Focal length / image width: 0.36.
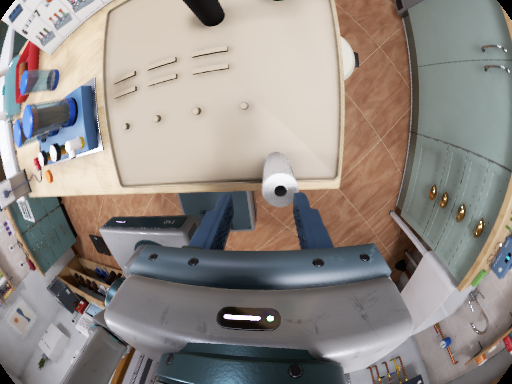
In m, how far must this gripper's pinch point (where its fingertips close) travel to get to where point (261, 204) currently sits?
1.123

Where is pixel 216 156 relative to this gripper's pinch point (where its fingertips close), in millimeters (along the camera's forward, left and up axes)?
(111, 66, 64)

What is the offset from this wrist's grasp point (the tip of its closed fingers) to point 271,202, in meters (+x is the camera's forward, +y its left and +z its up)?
(0.025, -0.010, -0.001)

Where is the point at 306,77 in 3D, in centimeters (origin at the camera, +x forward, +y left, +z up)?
(21.7, -7.0, 15.9)

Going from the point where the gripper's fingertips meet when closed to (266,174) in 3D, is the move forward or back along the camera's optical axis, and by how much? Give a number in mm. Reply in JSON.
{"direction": "forward", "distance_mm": 29}

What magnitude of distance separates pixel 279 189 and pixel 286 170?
0.025 meters

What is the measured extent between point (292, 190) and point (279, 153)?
92 mm

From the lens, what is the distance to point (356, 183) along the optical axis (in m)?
1.171

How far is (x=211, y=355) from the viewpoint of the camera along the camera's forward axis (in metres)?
0.031

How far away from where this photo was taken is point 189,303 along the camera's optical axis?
0.051 metres

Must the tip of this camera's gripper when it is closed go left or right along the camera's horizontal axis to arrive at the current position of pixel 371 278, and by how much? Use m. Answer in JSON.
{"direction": "right", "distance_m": 0.038}

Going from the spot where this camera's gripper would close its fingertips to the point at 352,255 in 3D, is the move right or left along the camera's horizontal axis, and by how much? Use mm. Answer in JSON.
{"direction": "right", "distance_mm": 34}

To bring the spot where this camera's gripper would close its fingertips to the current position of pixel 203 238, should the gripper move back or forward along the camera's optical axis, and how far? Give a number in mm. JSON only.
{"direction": "back", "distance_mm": 60}

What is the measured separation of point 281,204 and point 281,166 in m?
0.041

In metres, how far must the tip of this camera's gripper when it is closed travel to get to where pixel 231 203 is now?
0.028

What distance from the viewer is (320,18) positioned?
17.4 cm

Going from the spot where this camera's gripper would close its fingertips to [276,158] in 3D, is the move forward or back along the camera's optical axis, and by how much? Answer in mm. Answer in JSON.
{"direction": "forward", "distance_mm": 64}

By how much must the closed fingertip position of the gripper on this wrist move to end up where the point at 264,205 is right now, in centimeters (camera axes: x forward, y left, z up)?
(112.2, -5.3, -8.4)

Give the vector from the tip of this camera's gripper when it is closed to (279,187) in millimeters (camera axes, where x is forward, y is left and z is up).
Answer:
(42, -20, 15)

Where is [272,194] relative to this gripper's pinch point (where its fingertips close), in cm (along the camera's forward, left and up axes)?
(2.1, -1.0, 0.8)
